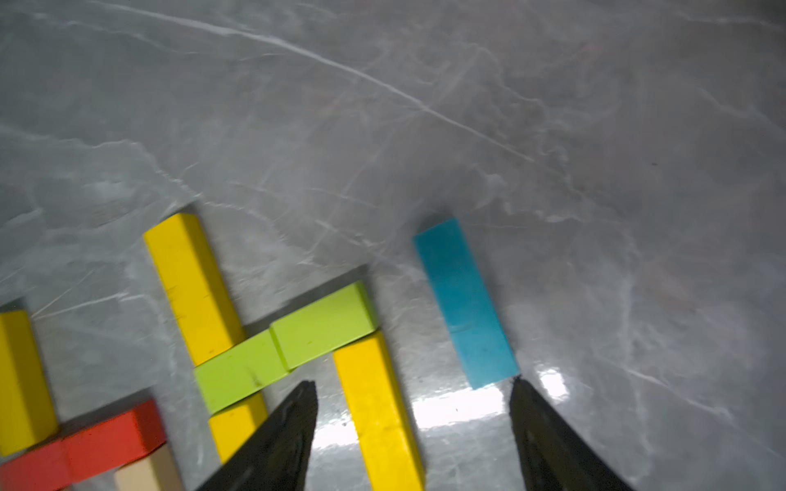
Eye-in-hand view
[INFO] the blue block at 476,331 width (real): 0.028 m
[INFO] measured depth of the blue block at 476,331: 0.157 m
